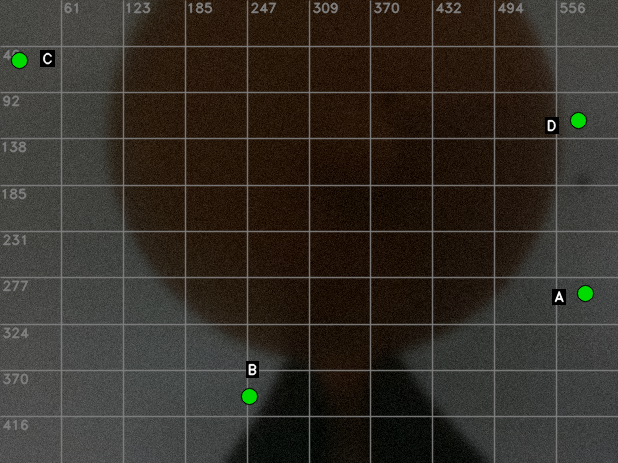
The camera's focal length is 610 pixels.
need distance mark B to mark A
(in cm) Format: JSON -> {"result_cm": 10.1}
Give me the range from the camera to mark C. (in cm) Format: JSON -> {"result_cm": 14.7}
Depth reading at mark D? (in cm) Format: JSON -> {"result_cm": 16.8}
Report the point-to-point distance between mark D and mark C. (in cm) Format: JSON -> {"result_cm": 14.4}
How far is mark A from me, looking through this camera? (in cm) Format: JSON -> {"result_cm": 17.8}
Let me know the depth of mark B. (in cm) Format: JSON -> {"result_cm": 17.1}
